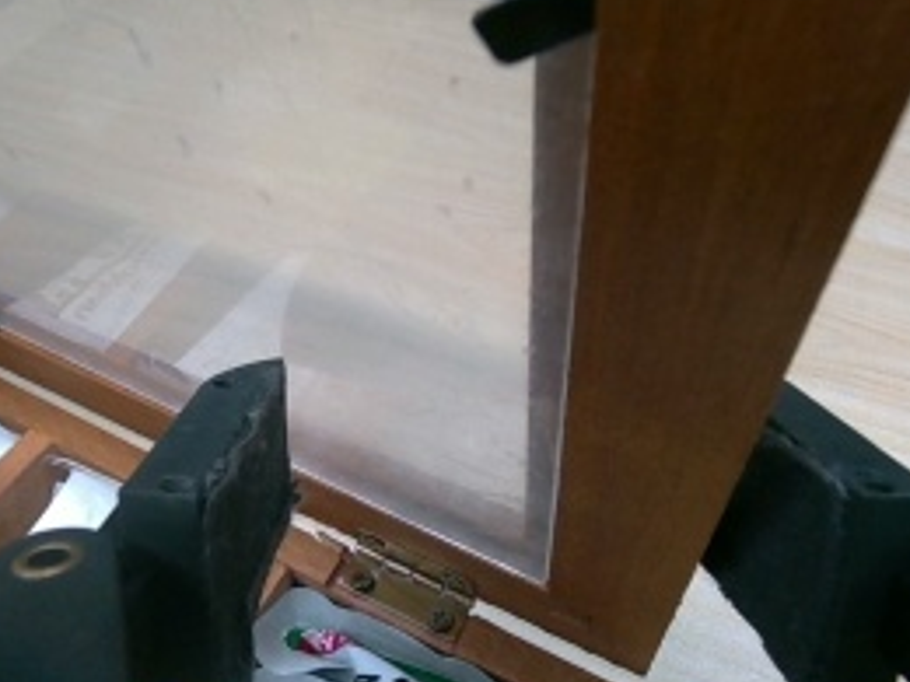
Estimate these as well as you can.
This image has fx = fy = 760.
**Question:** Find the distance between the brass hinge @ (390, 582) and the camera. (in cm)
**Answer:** Around 14 centimetres.

